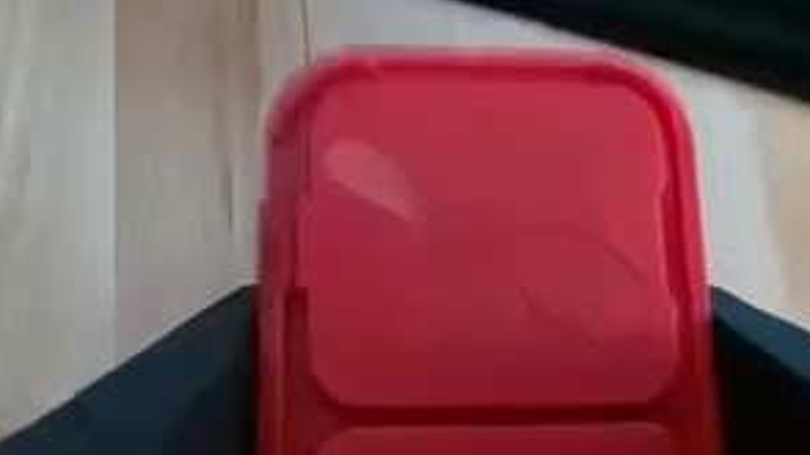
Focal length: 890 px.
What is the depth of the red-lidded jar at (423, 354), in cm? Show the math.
True span ≈ 4.5 cm
Edge pixels: (257, 354), (712, 354)
Apparent span = 712 - 257 = 455 px
Depth = focal length * true span / apparent span = 890 * 4.5 / 455 = 8.8 cm
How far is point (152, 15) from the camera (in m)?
0.183
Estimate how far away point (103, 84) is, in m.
0.178
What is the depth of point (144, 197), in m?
0.173
